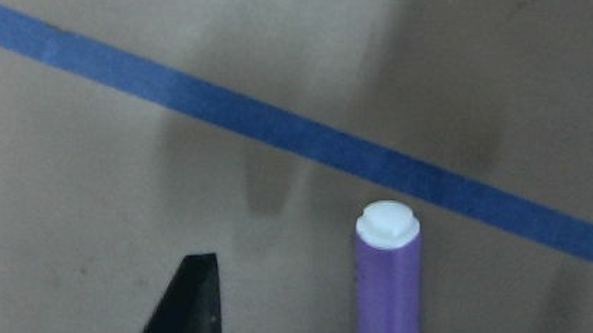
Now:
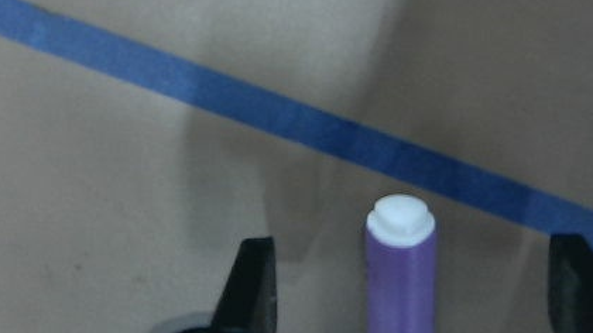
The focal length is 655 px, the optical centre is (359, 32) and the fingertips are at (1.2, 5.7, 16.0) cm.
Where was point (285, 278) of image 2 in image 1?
[278, 280]
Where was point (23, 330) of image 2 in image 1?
out of view
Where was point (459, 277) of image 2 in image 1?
[440, 278]
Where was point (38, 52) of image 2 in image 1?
[50, 68]
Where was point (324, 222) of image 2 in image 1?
[315, 227]
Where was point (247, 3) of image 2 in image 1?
[245, 22]
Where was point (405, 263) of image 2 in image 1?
[393, 266]
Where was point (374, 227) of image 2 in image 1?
[363, 232]
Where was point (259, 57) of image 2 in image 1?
[255, 71]
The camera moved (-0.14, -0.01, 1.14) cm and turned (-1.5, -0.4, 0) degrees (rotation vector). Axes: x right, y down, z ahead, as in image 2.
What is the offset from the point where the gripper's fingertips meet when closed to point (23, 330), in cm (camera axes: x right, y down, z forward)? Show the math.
Same point in image 1: out of view, so can't triangulate
Depth by eye: about 16.8 cm
Right of the camera = (x - centre x) * depth / focal length = (23 - 359) * 16.8 / 655 = -8.6 cm
Down from the camera = (y - centre y) * depth / focal length = (330 - 32) * 16.8 / 655 = 7.6 cm
Offset = (right, down, depth) - fingertips = (-8.6, 7.6, 16.8) - (1.2, 5.7, 16.0) = (-9.8, 1.9, 0.8) cm
Between the fingers? no
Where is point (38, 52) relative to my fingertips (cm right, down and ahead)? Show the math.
Same point in image 1: (50, 68)
Lens distortion: small
Without the rotation = (50, 68) rotated by (1.5, 0.4, 0) degrees = (56, 51)
Parallax in x = 56 - 38 = 18 px
Pixels from centre = 56 - 359 = -303 px
Depth = (focal length * move right - pixels from centre * move ahead) / parallax = (655 * (-0.14) - (-303) * 1.14) / 18 = (-91.7 - (-345.42)) / 18 = 253.72 / 18 = 14.1 cm
Right of the camera = (x - centre x) * depth / focal length = (38 - 359) * 14.1 / 655 = -6.9 cm
Down from the camera = (y - centre y) * depth / focal length = (52 - 32) * 14.1 / 655 = 0.4 cm
Offset = (right, down, depth) - fingertips = (-6.9, 0.4, 14.1) - (1.2, 5.7, 16.0) = (-8.1, -5.3, -1.9) cm
Between the fingers? no
